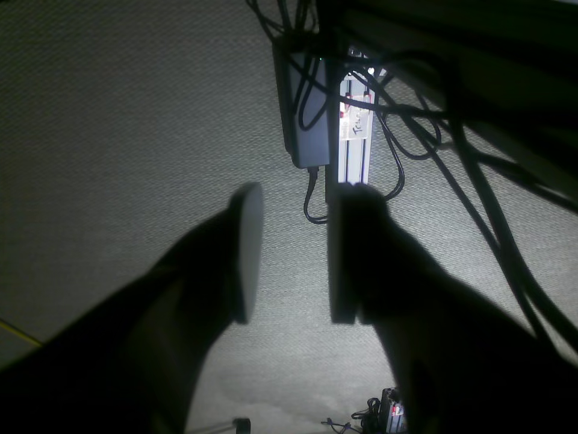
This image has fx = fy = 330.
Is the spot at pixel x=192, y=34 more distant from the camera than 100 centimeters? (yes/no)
no
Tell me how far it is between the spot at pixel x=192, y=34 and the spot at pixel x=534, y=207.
88.2 centimeters
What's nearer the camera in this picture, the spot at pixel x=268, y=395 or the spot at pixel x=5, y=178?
the spot at pixel x=5, y=178
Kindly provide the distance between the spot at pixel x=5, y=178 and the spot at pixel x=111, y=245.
23.6 centimeters
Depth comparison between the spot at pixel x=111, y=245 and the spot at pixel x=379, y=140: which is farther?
the spot at pixel x=111, y=245
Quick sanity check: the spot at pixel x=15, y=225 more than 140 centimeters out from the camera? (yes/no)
no
